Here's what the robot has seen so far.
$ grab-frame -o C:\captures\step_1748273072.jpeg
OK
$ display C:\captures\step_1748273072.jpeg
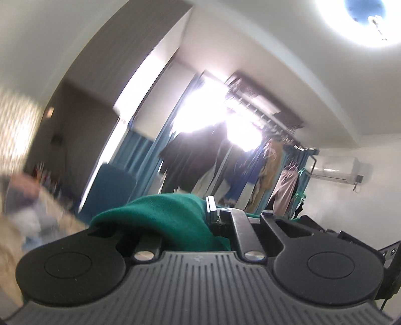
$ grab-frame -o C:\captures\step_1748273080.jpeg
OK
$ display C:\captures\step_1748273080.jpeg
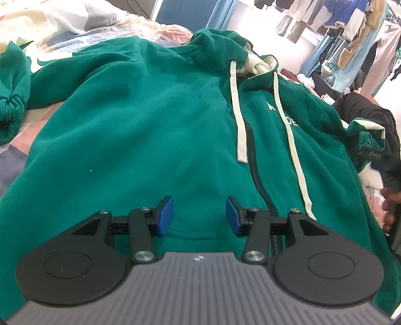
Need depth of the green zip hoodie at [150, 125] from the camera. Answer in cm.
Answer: about 21 cm
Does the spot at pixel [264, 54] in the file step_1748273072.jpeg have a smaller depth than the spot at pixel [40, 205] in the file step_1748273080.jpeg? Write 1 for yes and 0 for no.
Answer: 0
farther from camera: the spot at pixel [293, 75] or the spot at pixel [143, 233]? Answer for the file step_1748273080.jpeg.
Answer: the spot at pixel [293, 75]
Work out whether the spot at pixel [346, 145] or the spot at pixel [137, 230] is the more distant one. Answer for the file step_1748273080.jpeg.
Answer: the spot at pixel [346, 145]
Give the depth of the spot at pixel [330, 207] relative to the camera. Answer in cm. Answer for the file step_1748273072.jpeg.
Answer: about 224 cm
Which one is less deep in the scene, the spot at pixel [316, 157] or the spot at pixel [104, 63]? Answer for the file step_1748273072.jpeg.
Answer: the spot at pixel [104, 63]
